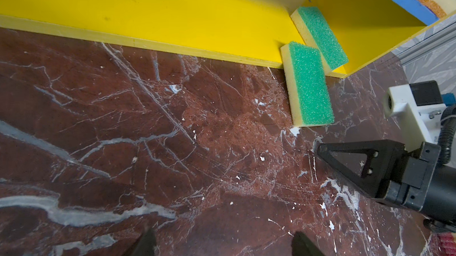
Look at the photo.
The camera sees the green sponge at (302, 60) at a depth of 28 centimetres.
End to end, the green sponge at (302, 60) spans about 12 centimetres.
